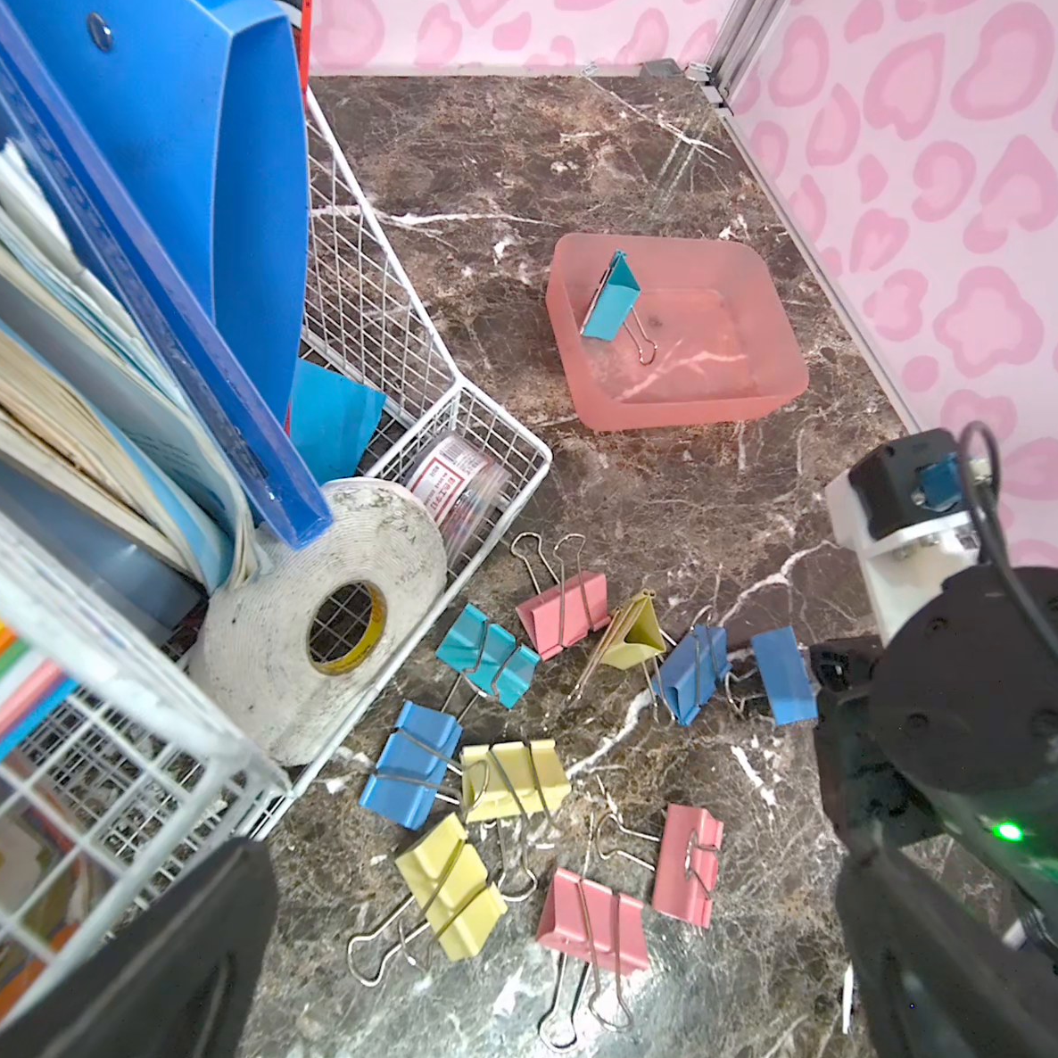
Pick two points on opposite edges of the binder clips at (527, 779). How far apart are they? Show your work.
Actual span ~ 5.5 cm
Endpoints: (461, 785), (565, 776)
Apparent span = sqrt((565 - 461)**2 + (785 - 776)**2) = 104 px
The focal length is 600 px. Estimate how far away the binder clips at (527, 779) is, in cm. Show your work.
Distance from the camera = focal length * actual span / apparent span = 600 * 5.5 / 104 = 31.7 cm
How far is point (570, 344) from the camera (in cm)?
41.7
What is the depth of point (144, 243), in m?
0.150
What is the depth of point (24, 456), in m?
0.138
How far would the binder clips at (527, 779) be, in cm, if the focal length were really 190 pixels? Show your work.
Distance from the camera = focal length * actual span / apparent span = 190 * 5.5 / 104 = 10.0 cm
